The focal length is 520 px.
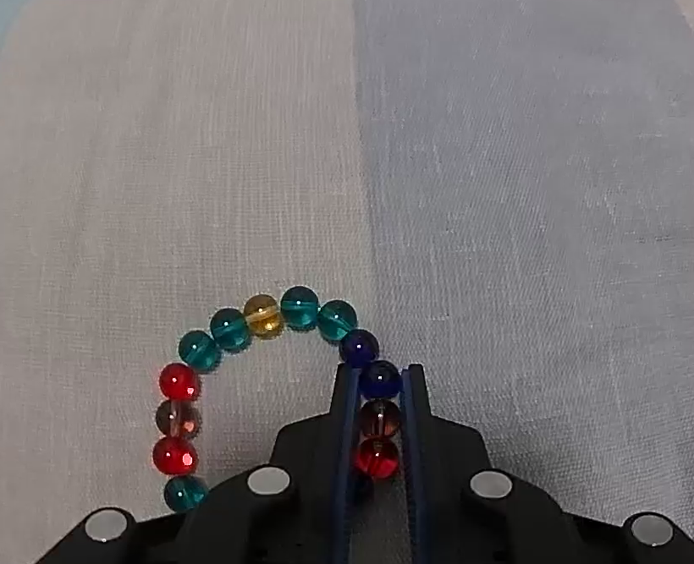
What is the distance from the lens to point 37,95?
164mm

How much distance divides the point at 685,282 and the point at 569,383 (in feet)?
0.169

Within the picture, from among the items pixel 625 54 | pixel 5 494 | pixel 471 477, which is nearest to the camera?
pixel 471 477

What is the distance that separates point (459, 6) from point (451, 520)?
0.583ft

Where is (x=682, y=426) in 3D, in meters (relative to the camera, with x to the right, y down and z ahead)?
(0.091, 0.041, 0.118)

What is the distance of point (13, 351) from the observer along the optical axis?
0.130 meters

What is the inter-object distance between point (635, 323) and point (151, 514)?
137 mm

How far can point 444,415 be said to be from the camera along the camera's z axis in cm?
12.2

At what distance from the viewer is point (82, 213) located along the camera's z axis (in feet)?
0.476

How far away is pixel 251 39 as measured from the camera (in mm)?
169

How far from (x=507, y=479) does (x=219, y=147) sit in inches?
4.81

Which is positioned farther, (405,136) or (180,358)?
(405,136)

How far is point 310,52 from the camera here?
16.5 cm

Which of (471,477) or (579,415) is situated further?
(579,415)

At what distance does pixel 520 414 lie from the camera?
0.122 metres

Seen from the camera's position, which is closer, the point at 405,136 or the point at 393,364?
the point at 393,364

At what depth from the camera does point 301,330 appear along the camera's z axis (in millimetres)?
131

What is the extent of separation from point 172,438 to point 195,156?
0.082 meters

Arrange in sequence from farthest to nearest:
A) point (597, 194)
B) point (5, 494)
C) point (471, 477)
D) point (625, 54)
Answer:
point (625, 54), point (597, 194), point (5, 494), point (471, 477)

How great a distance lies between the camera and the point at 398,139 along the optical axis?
152mm

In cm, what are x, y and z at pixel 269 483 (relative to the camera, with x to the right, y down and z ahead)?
(-1.2, 3.1, 7.6)

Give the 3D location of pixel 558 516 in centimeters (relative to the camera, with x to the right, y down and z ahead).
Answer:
(3.0, 3.5, 6.7)

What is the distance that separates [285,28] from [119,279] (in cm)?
10.5
